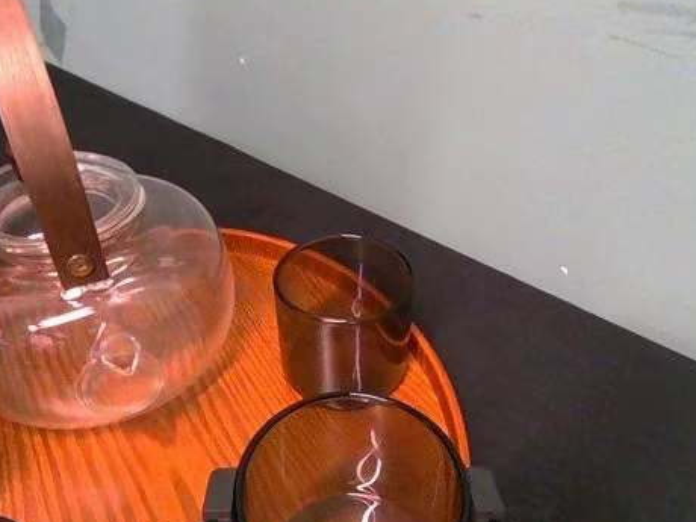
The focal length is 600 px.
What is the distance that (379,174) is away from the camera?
44.5 centimetres

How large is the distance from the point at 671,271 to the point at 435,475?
0.213 metres

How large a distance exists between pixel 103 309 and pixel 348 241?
0.122 m

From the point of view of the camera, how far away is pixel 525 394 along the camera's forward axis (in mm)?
303

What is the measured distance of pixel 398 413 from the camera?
185 millimetres

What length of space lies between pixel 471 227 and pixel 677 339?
0.462ft

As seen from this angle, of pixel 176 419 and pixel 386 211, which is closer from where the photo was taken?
pixel 176 419

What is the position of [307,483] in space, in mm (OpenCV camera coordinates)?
(-13, 74, 193)

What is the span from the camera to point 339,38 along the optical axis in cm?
42.0

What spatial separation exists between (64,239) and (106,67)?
527 mm

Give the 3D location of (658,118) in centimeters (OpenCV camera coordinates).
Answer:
(15.1, -6.9, 29.8)

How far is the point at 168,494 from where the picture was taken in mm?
251

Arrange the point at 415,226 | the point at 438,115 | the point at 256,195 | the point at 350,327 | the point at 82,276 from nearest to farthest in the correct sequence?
the point at 82,276 → the point at 350,327 → the point at 438,115 → the point at 415,226 → the point at 256,195

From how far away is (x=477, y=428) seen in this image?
28.5 cm

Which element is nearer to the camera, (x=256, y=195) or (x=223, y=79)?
(x=256, y=195)

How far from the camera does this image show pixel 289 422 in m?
0.182

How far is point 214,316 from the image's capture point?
0.292 meters

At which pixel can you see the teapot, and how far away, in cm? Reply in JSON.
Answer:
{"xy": [71, 301], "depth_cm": 24.2}
